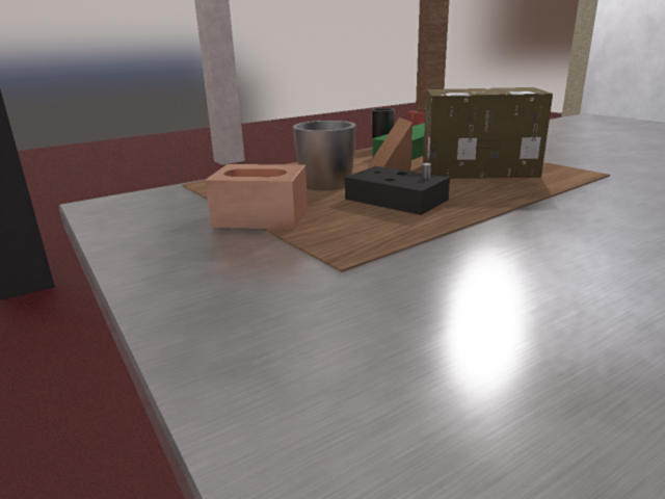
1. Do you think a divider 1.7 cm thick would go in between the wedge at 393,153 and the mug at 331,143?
Yep
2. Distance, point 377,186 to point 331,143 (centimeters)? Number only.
7.8
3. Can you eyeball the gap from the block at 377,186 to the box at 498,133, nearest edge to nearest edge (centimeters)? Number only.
6.3
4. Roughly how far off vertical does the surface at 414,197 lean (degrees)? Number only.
0
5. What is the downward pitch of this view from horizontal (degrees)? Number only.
23
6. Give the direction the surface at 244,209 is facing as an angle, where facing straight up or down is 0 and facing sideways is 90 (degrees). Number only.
90
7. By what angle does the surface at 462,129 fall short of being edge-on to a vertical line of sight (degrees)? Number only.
0
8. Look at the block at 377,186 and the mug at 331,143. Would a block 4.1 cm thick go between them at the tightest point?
Nope
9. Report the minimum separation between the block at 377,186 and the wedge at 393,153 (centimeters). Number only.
5.2
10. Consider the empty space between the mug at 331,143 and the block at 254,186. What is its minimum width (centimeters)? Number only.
6.0
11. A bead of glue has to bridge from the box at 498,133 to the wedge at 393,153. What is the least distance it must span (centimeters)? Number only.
1.8
